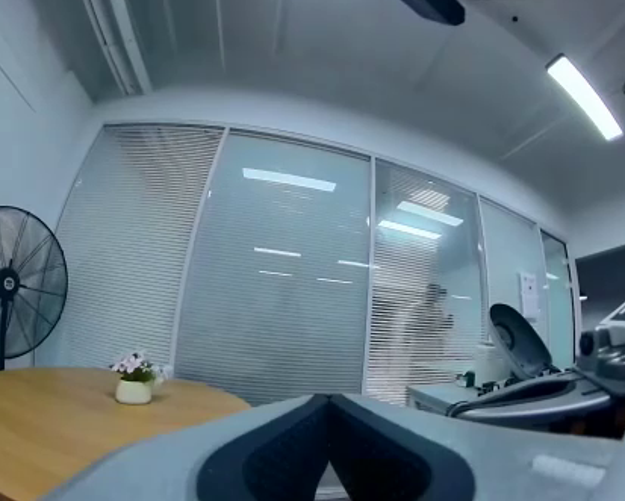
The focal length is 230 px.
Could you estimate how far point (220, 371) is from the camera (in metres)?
1.081

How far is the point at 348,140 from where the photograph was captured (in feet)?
5.700

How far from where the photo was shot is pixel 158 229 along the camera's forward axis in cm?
125.3

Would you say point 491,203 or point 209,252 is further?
point 491,203

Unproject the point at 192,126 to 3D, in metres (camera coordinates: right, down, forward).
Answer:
(-0.870, -0.924, 1.514)

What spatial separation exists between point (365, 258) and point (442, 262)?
0.657 m

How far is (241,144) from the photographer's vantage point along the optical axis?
1.535 m

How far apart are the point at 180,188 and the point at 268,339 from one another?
1087 millimetres

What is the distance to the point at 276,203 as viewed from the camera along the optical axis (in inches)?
56.79

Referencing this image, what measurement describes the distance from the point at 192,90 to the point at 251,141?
31.65 inches

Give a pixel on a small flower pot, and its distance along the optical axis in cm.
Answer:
(132, 389), 56.5 cm

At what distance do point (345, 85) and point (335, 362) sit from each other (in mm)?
2328

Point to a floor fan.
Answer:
[5,282]

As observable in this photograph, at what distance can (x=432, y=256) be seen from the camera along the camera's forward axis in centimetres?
157.1

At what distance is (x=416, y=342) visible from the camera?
133.6 centimetres

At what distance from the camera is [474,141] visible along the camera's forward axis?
2.126 m

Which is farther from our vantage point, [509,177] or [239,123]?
[509,177]

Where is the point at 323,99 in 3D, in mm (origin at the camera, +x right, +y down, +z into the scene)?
(77, -1312, 1829)

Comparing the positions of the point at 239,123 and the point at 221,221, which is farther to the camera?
the point at 239,123
